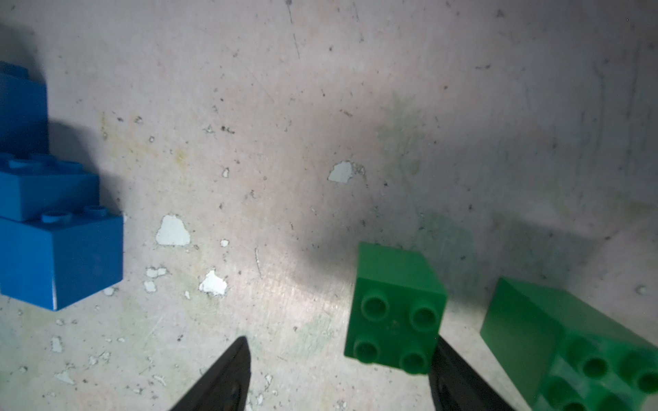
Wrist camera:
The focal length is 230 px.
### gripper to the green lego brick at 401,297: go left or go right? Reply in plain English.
With the gripper as reference, the green lego brick at 401,297 sits to the right.

